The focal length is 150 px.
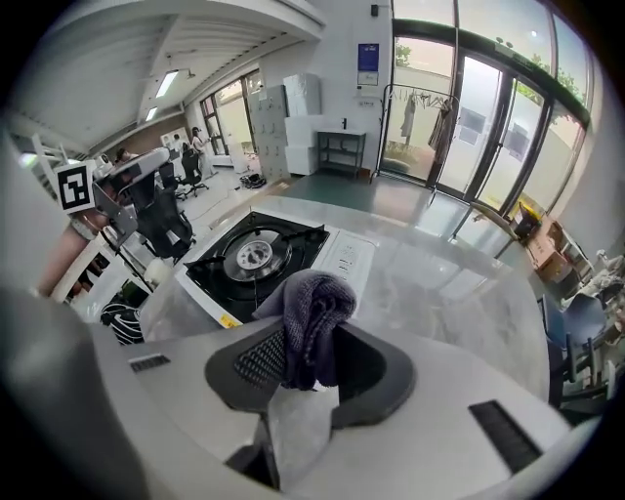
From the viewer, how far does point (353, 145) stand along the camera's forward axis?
78.93 inches

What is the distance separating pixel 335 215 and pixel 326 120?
250.1cm

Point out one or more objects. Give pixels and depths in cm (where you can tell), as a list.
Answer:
- stove (255, 254): 26.3 cm
- cloth (315, 311)

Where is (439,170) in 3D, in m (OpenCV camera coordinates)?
(2.016, -1.213, 1.785)

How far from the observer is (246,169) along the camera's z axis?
3.518 metres

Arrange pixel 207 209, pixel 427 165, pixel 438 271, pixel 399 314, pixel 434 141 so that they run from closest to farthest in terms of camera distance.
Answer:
pixel 399 314, pixel 438 271, pixel 434 141, pixel 427 165, pixel 207 209

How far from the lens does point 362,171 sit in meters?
2.320

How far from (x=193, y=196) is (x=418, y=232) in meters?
4.257

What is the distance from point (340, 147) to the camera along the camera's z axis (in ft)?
7.039

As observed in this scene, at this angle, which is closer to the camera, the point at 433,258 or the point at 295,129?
the point at 433,258

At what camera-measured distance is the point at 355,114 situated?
5.737 feet

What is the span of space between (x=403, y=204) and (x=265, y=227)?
208.0 centimetres

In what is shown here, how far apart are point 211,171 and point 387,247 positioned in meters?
5.236

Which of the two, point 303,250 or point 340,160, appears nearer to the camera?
point 303,250

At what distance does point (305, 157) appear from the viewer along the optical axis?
2215 millimetres

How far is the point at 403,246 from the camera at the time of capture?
36.7cm

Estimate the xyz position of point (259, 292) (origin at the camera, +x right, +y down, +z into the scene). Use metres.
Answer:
(-0.083, 0.071, 0.214)

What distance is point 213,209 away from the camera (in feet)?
7.964
